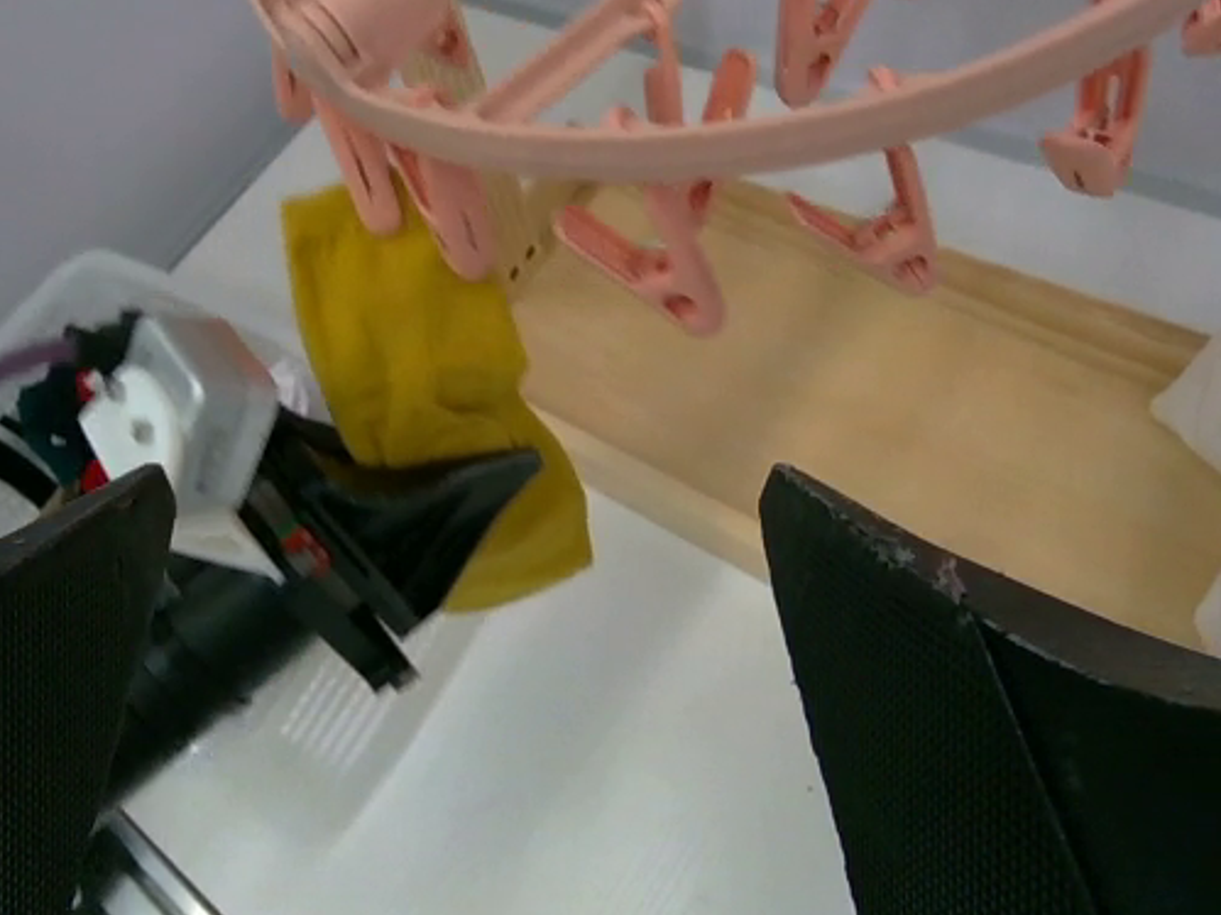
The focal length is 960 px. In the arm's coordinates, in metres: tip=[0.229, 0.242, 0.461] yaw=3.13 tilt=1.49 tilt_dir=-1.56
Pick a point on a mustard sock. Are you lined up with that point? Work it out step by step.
Mustard sock: pixel (414, 343)
Where the gripper would land if lowered vertically: (681, 859)
Gap right in the picture ~ -0.052 m
Gap up in the picture ~ 0.124 m
Picture right, in the arm's axes = (cos(yaw), sin(yaw)) = (cos(3.13), sin(3.13)) = (-1.000, 0.012)
Picture up, in the arm's axes = (-sin(yaw), cos(yaw)) = (-0.012, -1.000)
Move = gap right * picture right + gap up * picture up = -0.052 * (-1.000, 0.012) + 0.124 * (-0.012, -1.000) = (0.051, -0.125) m
Goal = tip + move = (0.229, 0.242) + (0.051, -0.125) = (0.280, 0.117) m
Length of the move = sqrt(0.051**2 + (-0.125)**2) = 0.135 m
Lined up (within 0.02 m)? 0.135 >= 0.02, so no
